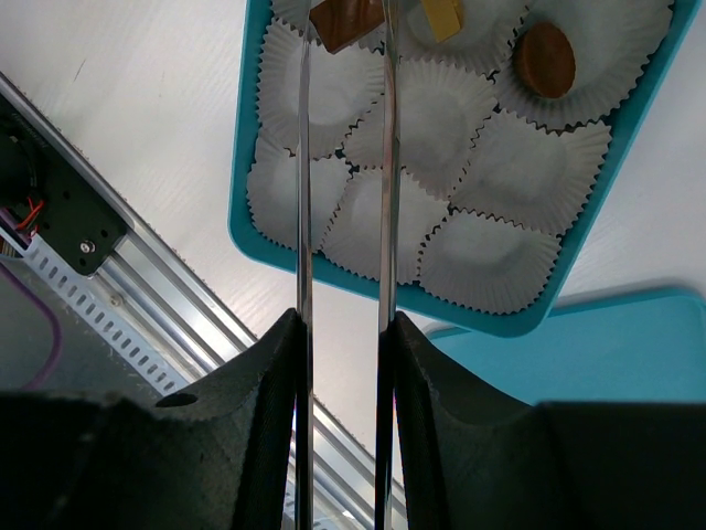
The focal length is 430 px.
The metal rail @ (132, 297) is at a depth of 36.7 cm.
The estimated distance from the surface at (246, 70) to the box @ (247, 215) is 8.6 cm.
Ranking the surface at (513, 27) and the box @ (247, 215) by depth, the farther comes out as the box @ (247, 215).
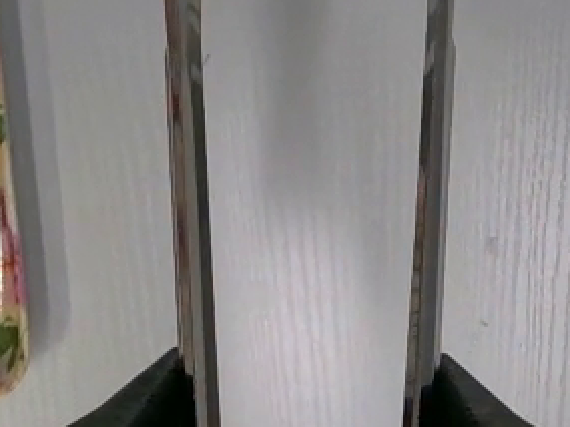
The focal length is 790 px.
The surface at (273, 63) is at a depth of 25.1 cm.
The estimated distance from the tweezers @ (187, 231) to the surface at (109, 33) is 6.7 cm.
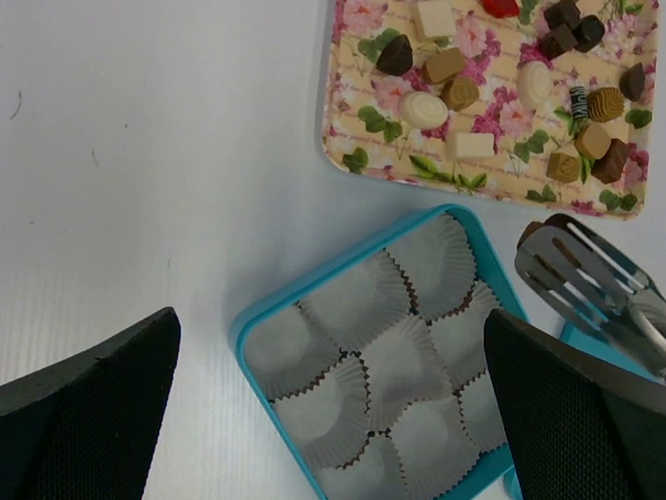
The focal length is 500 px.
The surface at (187, 71) is at a depth of 34.1 cm.
The estimated distance from the tray @ (353, 158) to the white paper cups @ (353, 318) is 11.7 cm.
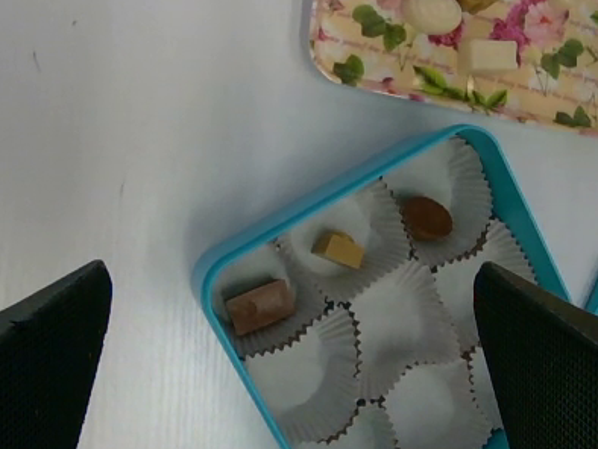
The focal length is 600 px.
The tray @ (342, 69) is at a depth of 35.8 cm.
The estimated distance from the tray @ (342, 69) to the surface at (126, 317) is 19.1 cm.
